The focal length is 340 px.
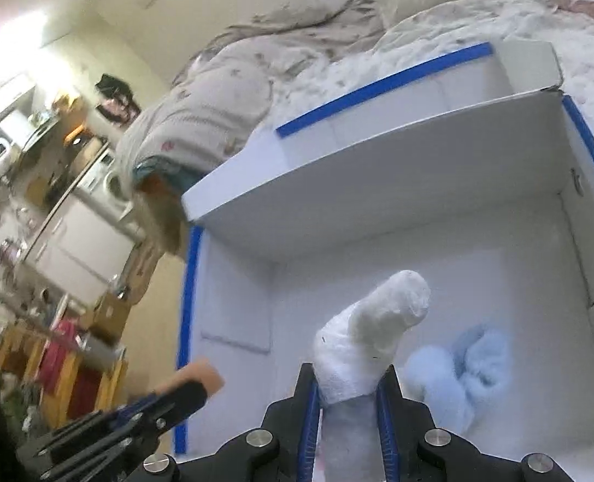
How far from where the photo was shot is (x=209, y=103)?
0.70 meters

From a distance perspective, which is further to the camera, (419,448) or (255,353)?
(255,353)

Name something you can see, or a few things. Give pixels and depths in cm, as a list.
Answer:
- white toy [378, 319]: 10.1 cm

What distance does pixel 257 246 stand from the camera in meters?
0.37

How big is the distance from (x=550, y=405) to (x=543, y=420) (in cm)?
1.2

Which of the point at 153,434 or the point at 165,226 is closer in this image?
the point at 153,434

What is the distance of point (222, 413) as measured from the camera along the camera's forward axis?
27.9 centimetres

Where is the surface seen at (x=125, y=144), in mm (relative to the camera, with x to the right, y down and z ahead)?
(-514, -299, 884)

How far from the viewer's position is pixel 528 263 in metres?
0.23

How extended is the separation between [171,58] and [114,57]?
2172mm

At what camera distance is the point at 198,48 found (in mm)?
1489

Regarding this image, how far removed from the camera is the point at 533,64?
19.5 centimetres

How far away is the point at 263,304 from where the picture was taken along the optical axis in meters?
0.37

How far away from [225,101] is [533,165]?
2.293ft

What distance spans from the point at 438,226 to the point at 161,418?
0.894 feet

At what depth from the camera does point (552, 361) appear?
0.606 feet

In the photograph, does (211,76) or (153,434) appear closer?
(153,434)

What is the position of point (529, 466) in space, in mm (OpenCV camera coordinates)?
(52, 50, 50)
